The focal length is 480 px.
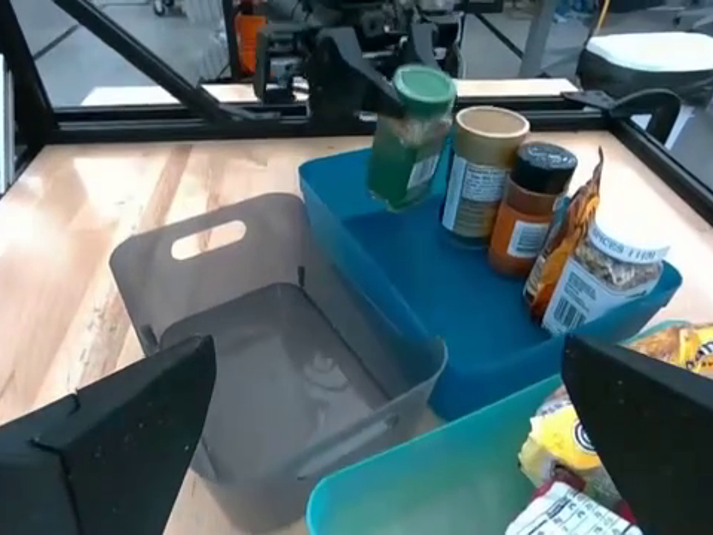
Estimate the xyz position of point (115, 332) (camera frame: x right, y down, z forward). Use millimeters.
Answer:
(-182, 49, 355)

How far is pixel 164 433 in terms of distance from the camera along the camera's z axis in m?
0.08

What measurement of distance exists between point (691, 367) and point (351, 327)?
20.2 centimetres

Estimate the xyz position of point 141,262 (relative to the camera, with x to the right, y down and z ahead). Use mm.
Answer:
(-146, -4, 321)

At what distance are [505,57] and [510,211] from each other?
10.013 ft

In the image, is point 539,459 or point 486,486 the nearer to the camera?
point 539,459

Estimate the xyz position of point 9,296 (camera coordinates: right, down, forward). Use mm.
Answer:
(-282, 24, 379)

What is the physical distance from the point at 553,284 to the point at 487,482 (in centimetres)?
14.5

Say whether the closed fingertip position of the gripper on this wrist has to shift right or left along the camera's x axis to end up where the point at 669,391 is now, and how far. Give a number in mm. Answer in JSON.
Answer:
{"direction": "right", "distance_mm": 43}

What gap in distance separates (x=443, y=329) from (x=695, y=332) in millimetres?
169

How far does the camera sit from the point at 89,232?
447 millimetres

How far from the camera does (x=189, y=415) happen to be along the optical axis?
0.09 m

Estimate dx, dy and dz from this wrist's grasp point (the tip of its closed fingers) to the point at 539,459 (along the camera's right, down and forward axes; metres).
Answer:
(0.078, 0.071, 0.117)

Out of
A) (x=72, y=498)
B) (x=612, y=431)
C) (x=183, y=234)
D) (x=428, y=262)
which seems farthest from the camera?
(x=428, y=262)

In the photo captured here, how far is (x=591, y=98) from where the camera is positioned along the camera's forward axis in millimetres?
647

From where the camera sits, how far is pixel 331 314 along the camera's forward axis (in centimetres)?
36.5

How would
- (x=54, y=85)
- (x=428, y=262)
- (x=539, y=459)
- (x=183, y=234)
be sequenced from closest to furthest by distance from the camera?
(x=539, y=459), (x=183, y=234), (x=428, y=262), (x=54, y=85)

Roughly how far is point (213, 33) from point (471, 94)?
222.2 cm

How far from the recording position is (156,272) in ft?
1.09

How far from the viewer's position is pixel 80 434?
0.06 metres

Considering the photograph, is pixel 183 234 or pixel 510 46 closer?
pixel 183 234

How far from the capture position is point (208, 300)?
0.37m

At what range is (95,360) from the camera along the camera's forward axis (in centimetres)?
33.5

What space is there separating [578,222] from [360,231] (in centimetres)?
20.1

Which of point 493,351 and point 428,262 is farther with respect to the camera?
point 428,262

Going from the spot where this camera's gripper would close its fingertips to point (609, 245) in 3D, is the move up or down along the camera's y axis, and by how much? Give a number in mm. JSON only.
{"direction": "up", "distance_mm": 31}

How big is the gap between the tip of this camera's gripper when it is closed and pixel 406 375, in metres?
0.20
